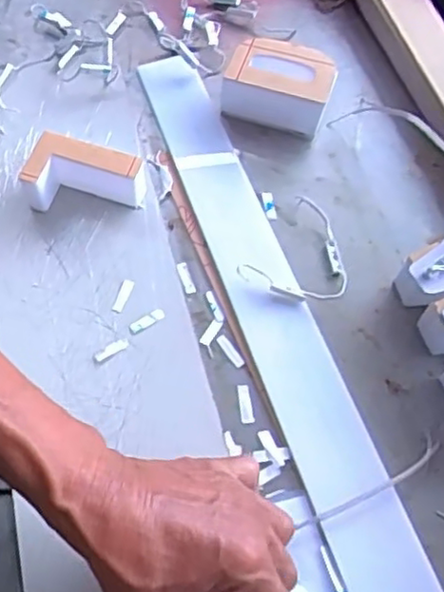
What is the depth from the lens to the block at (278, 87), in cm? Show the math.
Edge pixels: (225, 68), (329, 99)
Real size across the view ~ 8.9 cm
Apparent size = sqrt((329 - 225)**2 + (99 - 68)**2) = 109 px
Focal length ~ 670 px
Distance = focal length * real size / apparent size = 670 * 8.9 / 109 = 54.7 cm
